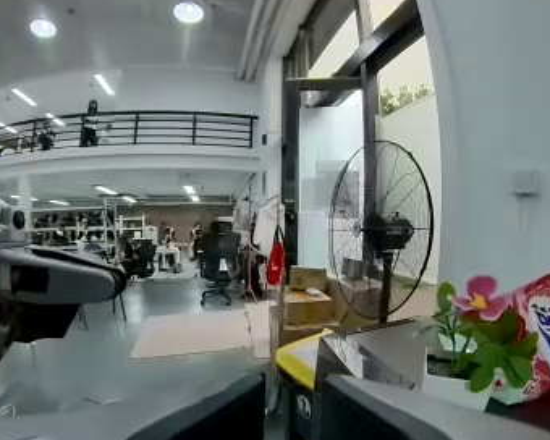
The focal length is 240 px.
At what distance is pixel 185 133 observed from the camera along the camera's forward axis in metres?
4.92

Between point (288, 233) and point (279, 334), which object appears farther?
point (288, 233)

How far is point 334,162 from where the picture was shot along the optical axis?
2086mm

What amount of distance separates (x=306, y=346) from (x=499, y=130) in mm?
1159

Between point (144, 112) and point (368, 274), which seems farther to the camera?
point (144, 112)

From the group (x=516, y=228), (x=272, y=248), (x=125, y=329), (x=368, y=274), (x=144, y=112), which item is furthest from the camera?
(x=144, y=112)

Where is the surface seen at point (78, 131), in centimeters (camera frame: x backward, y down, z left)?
(-433.2, -194.7, 408.8)

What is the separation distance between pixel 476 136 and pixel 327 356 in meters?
1.02

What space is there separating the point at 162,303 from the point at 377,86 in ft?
11.71

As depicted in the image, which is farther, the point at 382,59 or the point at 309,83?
the point at 309,83

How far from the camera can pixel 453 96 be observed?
0.88 meters

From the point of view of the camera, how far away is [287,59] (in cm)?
442.3

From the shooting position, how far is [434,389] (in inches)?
6.51

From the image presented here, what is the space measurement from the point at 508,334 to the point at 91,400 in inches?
75.84

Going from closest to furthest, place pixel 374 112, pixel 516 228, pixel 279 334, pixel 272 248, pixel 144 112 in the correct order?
pixel 516 228 < pixel 279 334 < pixel 374 112 < pixel 272 248 < pixel 144 112

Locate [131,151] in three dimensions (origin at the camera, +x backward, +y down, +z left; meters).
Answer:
(-4.538, -1.422, 2.843)

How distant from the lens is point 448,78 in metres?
0.89

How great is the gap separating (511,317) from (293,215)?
1949 mm

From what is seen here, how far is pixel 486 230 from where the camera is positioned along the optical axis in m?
0.75

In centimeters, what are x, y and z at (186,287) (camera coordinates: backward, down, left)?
(-406.2, 114.7, 156.2)

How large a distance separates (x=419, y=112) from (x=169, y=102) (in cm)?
503.3

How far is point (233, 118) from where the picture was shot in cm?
516.8

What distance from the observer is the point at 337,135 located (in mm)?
2094
